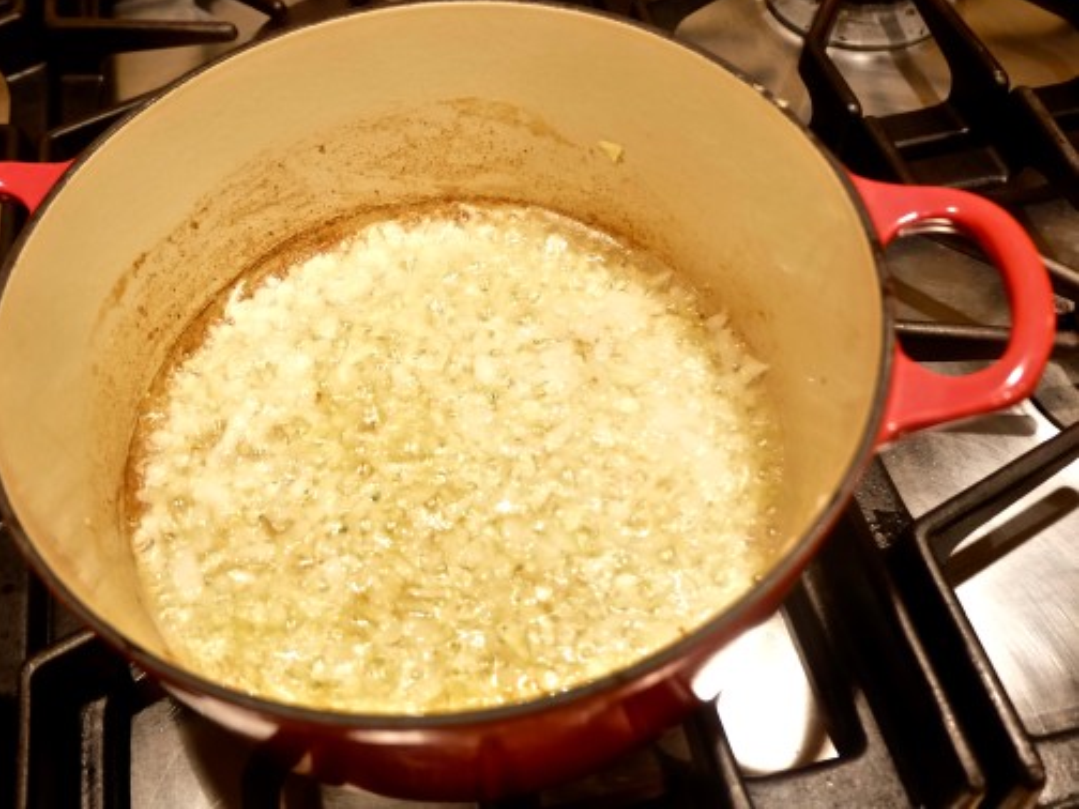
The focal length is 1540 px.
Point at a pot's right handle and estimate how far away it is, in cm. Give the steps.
Location: (1022, 298)
Endpoints: (951, 189), (977, 414)
Size in pixels = sqrt((977 - 951)^2 + (414 - 189)^2) = 226 px
True size ≈ 6.6 cm
Distance from the camera = focal length * true size / size in pixels = 1540 * 6.6 / 226 = 45.0 cm
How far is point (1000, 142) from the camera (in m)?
0.603
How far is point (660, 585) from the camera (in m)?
0.523
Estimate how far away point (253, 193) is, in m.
0.619
